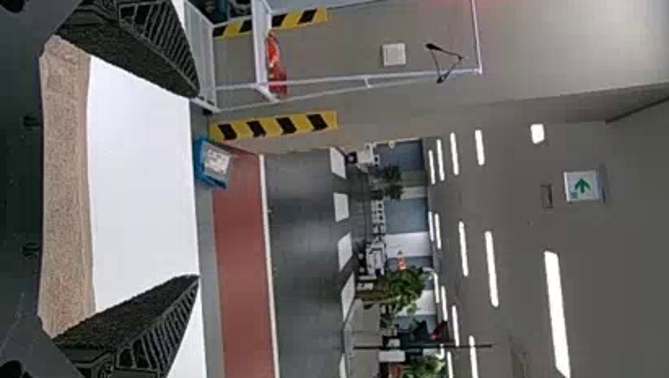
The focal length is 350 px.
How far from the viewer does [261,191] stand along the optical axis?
3076 millimetres

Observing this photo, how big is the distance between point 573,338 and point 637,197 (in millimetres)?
1743

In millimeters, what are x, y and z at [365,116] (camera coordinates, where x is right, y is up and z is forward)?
(178, 416, 2018)

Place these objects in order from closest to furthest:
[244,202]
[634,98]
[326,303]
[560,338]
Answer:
[634,98], [244,202], [560,338], [326,303]

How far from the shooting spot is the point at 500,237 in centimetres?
551.0

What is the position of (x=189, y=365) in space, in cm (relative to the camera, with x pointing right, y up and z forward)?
(-18.8, -23.0, 45.9)

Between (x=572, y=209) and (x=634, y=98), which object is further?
(x=572, y=209)

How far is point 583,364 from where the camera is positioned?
10.488 feet

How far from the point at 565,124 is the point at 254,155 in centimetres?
279.7

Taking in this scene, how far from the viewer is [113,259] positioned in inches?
14.12

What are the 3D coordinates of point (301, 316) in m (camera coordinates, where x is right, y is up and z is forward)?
(-0.368, -1.452, 4.014)

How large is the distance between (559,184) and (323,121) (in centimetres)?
265.1

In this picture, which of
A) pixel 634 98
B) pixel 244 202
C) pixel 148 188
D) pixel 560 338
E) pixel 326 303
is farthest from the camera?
pixel 326 303

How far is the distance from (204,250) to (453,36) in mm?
1863

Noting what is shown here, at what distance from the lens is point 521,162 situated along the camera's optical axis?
4308 mm

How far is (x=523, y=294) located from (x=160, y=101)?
527.3 cm

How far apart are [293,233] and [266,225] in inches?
34.10

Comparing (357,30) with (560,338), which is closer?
(357,30)

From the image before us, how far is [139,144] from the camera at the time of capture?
0.40 metres

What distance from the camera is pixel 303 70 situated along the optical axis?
81.44 inches

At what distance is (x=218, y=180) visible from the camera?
204.9 cm

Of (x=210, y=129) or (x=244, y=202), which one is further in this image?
(x=244, y=202)

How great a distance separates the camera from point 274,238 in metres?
3.36
